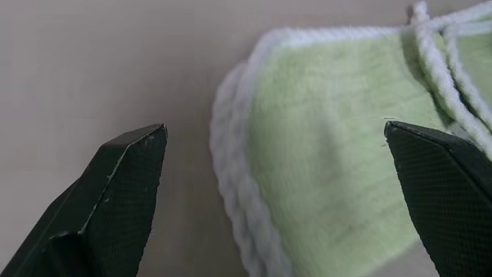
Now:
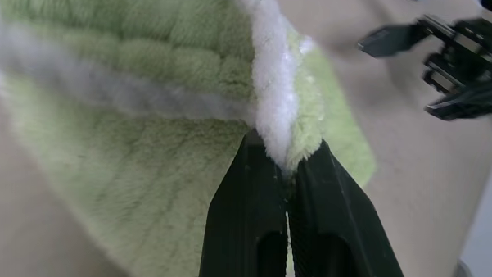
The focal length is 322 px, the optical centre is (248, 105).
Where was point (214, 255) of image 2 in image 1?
on the gripper
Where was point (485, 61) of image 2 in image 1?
out of view
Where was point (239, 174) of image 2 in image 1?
on the gripper
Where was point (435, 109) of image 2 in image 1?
out of view
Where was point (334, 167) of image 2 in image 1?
on the gripper
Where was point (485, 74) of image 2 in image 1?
out of view
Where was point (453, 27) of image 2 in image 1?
out of view
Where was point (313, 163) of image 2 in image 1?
on the gripper
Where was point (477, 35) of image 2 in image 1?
out of view
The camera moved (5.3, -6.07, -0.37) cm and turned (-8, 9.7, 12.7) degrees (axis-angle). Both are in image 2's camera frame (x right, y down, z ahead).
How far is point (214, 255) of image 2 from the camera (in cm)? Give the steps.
In image 1: it moves with the camera, so can't triangulate
Depth ≈ 5.8 cm
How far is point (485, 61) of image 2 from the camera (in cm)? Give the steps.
In image 1: out of view, so can't triangulate
Depth ≈ 24.2 cm
